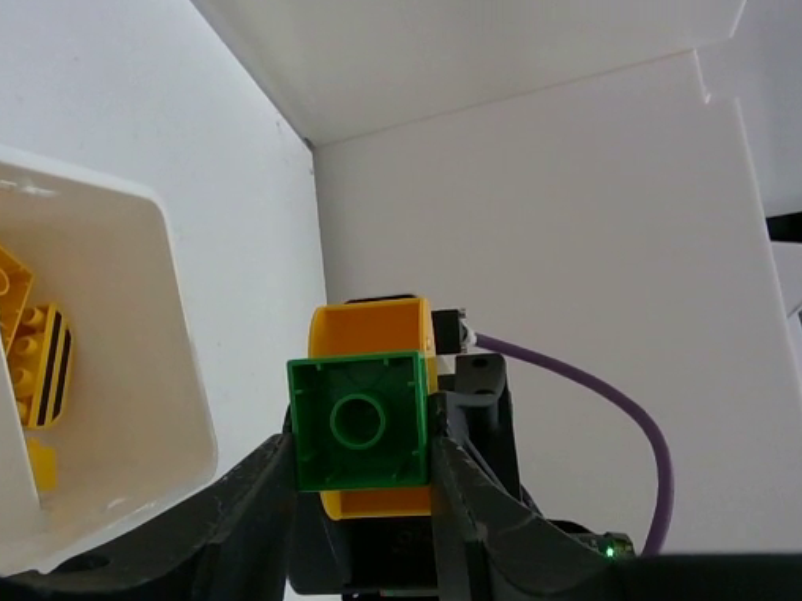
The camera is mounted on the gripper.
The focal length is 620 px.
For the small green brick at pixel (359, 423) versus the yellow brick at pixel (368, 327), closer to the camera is the small green brick.
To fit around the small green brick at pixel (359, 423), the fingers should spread 0.031 metres.
